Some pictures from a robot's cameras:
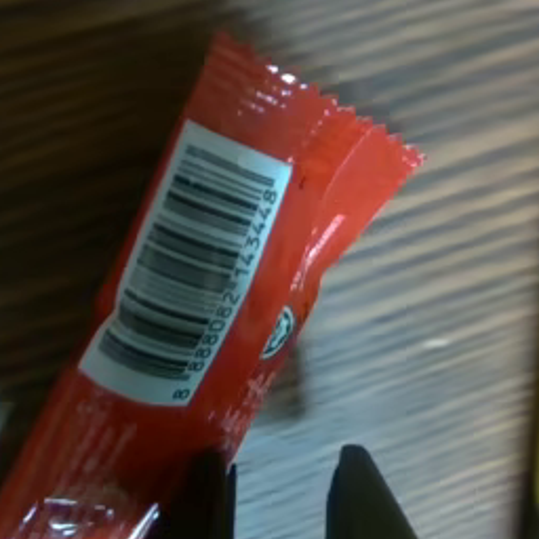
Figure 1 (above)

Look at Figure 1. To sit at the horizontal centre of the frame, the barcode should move right.
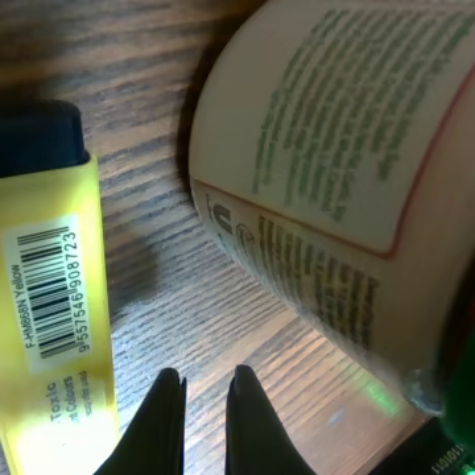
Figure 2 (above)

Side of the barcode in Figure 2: left.
